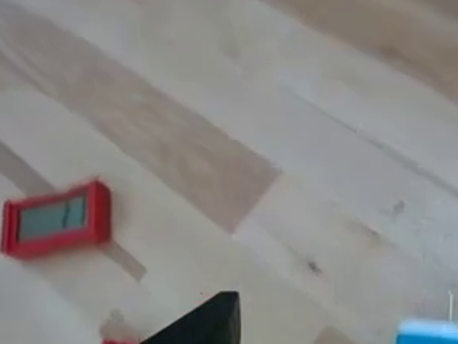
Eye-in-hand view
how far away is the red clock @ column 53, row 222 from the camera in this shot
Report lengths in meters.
The red clock @ column 53, row 222 sits about 0.305 m away.
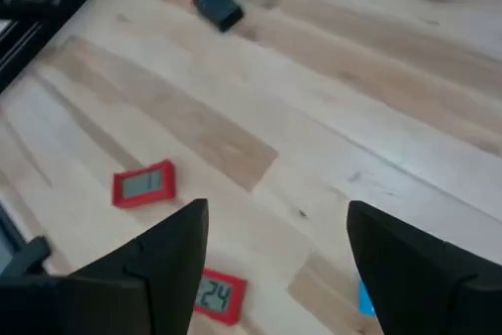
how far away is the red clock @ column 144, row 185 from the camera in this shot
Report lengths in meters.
The red clock @ column 144, row 185 sits about 0.313 m away.
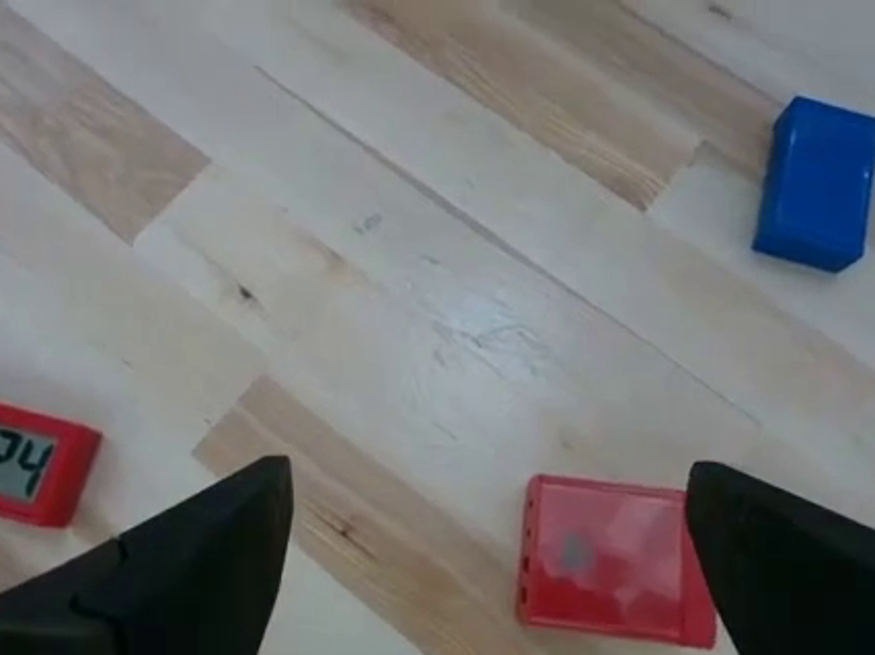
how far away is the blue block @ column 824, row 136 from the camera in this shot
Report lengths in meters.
The blue block @ column 824, row 136 sits about 0.251 m away.
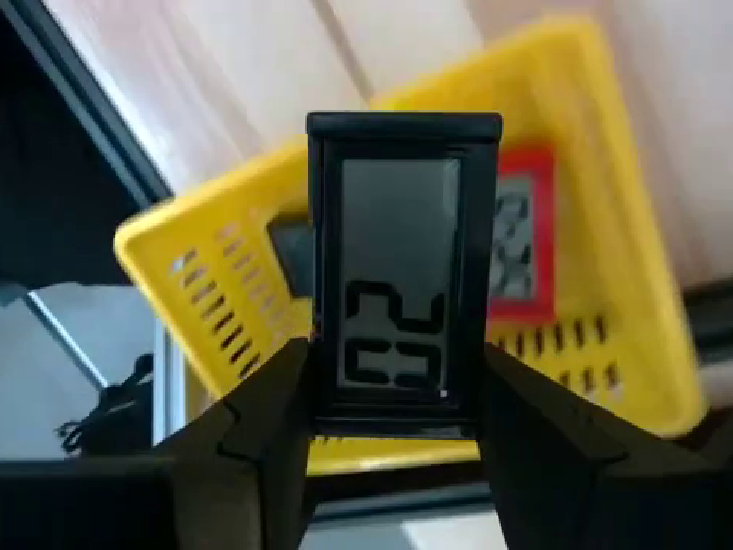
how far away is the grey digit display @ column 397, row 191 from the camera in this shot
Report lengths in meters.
The grey digit display @ column 397, row 191 sits about 0.089 m away.
